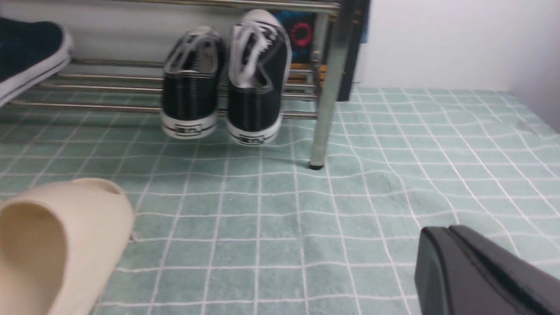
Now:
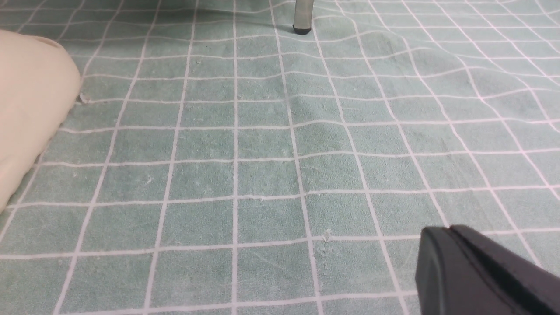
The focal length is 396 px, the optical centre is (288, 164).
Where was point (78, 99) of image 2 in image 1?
[130, 237]
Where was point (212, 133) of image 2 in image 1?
[238, 272]
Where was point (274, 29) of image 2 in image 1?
[294, 166]
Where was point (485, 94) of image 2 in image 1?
hidden
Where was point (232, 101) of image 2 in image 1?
[255, 239]
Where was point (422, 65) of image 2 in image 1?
[416, 205]
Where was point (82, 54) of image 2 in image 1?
[135, 190]
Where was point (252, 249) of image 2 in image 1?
out of view
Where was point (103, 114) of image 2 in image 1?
[151, 252]
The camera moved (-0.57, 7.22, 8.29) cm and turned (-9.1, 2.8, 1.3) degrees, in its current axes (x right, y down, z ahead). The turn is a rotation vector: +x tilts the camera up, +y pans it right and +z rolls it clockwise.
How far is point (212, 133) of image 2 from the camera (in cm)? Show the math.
In image 1: (238, 272)
Lens distortion: small
Without the rotation = (238, 272) rotated by (9.1, -2.8, -1.3) degrees = (222, 209)
Parallax in y = 209 - 133 = 76 px
Pixels from centre = 209 - 164 = 45 px
Depth = (focal length · move down - pixels from centre · move ahead) / parallax = (396 · 7.22 - 45 · 8.29) / 76 = (2859.12 - 373.05) / 76 = 2486.07 / 76 = 32.7 cm
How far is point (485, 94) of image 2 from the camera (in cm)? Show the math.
In image 1: hidden, so can't triangulate
Depth ≈ 38.6 cm
